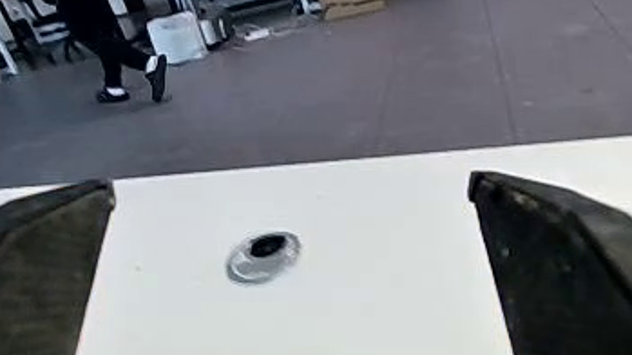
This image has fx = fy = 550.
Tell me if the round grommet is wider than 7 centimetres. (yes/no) no
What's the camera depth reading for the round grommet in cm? 36.9 centimetres
